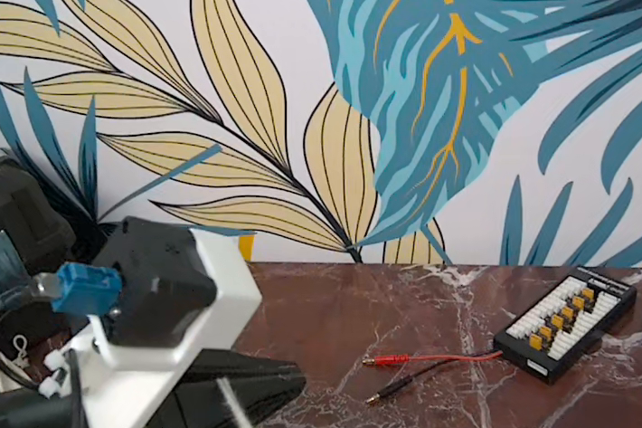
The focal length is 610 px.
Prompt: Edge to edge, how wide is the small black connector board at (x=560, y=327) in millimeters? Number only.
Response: 72

